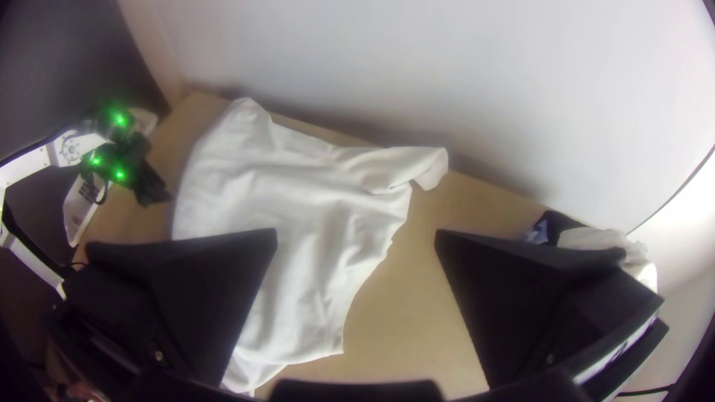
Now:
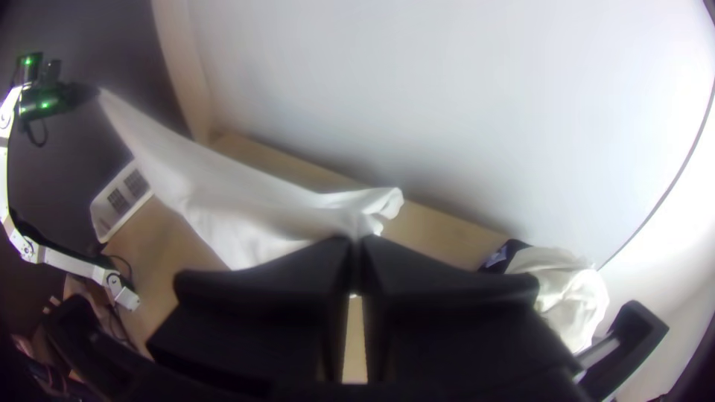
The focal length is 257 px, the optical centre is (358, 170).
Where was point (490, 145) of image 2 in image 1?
[518, 84]
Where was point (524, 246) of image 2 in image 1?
[570, 223]
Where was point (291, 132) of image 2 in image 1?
[262, 80]
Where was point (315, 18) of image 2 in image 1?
out of view
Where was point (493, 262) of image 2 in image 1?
[531, 244]
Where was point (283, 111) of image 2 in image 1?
[250, 57]
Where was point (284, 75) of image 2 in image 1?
[246, 13]
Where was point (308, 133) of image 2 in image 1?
[282, 79]
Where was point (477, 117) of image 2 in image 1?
[503, 46]
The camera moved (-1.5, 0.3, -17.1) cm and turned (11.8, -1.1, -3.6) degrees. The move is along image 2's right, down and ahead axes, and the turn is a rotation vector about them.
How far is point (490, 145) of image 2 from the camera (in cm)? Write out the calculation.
In image 1: (518, 84)
Lens distortion: too large to triangulate
Depth ≈ 57.7 cm
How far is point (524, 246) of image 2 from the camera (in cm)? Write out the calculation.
In image 1: (570, 223)
Lens distortion: too large to triangulate
Depth ≈ 42.4 cm
